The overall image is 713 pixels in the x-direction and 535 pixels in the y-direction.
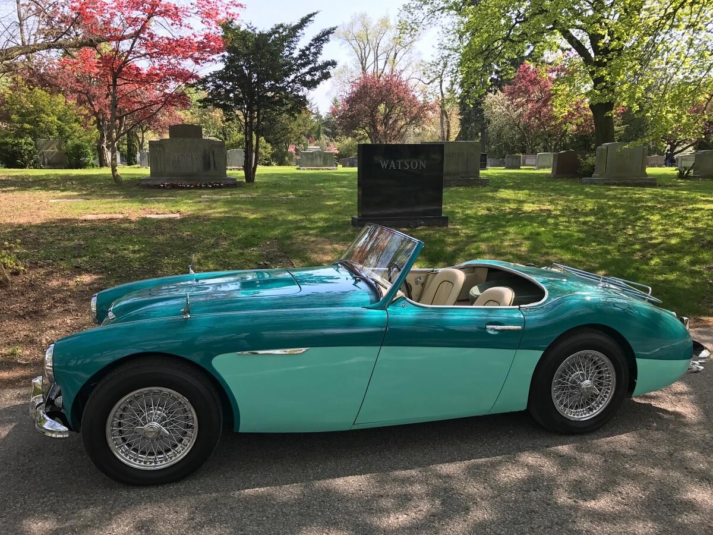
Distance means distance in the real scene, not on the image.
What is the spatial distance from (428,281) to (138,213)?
8.21 metres

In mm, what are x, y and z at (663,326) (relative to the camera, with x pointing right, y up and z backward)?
(2058, -392, -3555)

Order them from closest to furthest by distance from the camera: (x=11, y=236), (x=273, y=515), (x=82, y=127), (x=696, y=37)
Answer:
(x=273, y=515)
(x=11, y=236)
(x=696, y=37)
(x=82, y=127)

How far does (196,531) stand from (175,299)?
1327 mm

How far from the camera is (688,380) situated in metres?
4.32

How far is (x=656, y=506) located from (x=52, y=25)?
412 inches

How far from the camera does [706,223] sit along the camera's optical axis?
10.3m

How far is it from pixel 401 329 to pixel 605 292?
1.57 meters

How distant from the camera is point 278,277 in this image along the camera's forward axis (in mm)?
3777

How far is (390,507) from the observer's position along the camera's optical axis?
262 cm

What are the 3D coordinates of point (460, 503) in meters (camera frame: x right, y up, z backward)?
(0.52, -1.18, -2.66)

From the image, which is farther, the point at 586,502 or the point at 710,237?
the point at 710,237

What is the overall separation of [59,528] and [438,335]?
2096 mm

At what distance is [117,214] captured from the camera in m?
10.2

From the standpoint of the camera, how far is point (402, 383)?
3.04 metres

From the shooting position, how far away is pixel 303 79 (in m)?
17.5

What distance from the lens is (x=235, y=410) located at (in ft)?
9.36

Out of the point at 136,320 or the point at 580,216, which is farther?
the point at 580,216

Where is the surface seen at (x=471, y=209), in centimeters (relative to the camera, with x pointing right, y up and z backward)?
(260, 131, -1202)

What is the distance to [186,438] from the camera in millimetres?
2799

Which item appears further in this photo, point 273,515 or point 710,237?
point 710,237

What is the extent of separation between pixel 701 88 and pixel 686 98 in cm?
34

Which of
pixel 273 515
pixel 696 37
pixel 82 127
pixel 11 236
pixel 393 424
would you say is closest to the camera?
pixel 273 515
